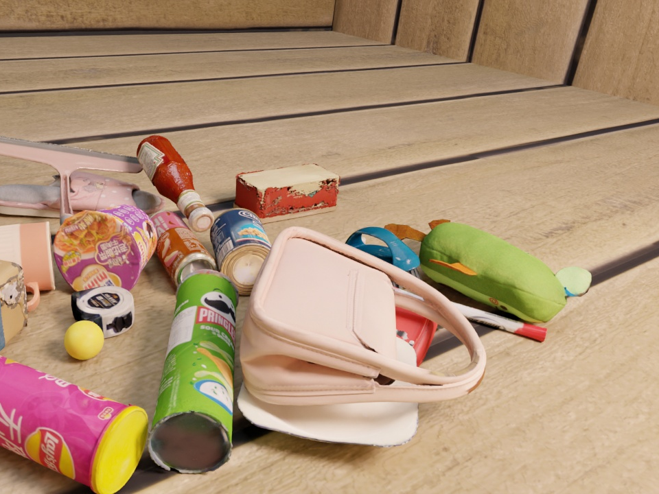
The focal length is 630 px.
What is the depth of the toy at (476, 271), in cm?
81.9
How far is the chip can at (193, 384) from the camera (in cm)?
61.2
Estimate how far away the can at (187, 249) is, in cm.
83.2
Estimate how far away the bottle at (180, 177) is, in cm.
90.7
